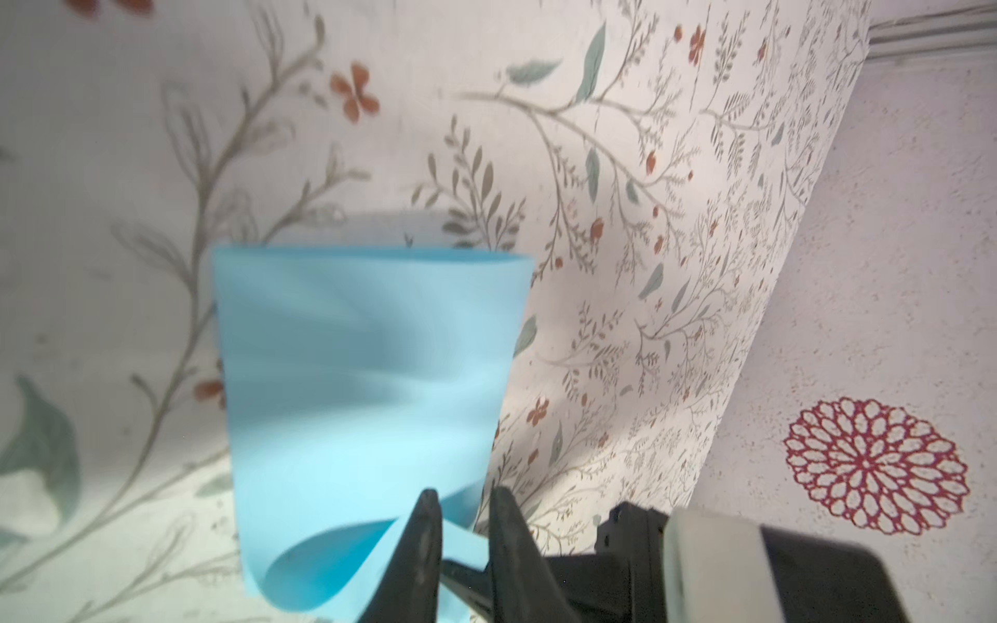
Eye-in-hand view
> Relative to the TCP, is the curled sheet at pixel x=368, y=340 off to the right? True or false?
false
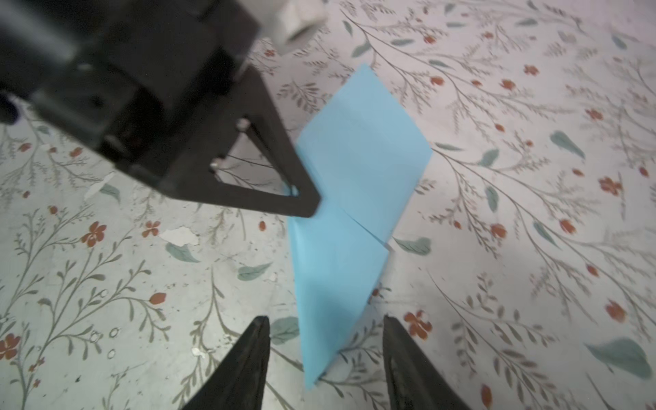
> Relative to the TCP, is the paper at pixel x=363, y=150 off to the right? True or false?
true
